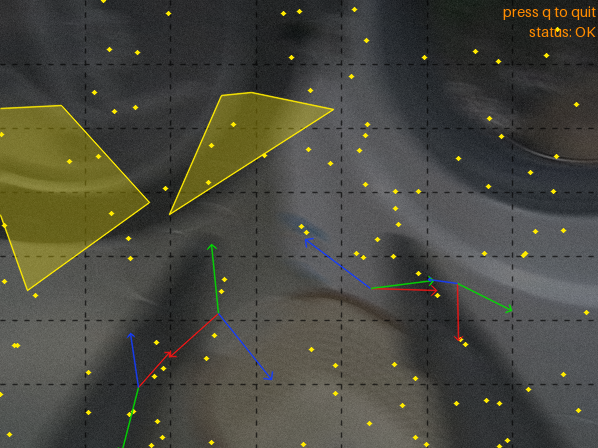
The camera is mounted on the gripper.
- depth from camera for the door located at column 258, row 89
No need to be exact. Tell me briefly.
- Around 17 inches.
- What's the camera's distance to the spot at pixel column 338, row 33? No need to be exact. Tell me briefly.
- I'd estimate 18 inches.
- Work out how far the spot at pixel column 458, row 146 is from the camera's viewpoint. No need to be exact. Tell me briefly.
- 17 inches.
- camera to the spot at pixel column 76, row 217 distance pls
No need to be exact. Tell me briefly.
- About 17 inches from the camera.
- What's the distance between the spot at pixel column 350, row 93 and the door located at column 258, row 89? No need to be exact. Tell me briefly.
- About 5 inches.
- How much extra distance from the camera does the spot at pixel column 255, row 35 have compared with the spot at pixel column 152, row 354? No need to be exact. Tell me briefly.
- Looks like 13 inches.
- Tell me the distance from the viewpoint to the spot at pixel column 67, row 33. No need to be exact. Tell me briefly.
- It's about 13 inches away.
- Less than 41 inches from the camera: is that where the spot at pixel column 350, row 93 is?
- Yes
